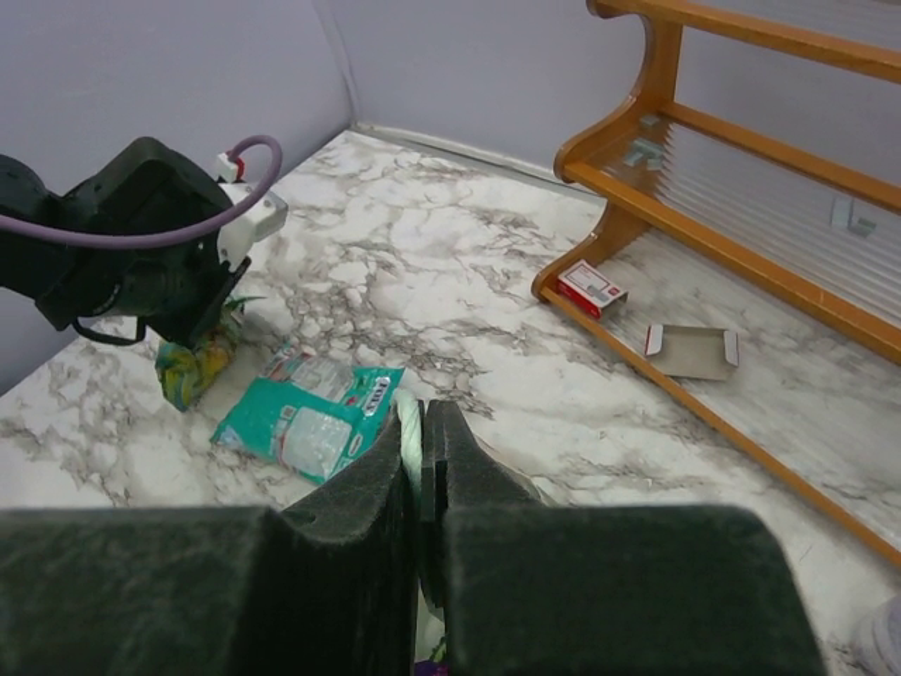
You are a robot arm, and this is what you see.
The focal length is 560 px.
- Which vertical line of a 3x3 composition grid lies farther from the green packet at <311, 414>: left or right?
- Right
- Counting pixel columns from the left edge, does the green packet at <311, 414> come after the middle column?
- No
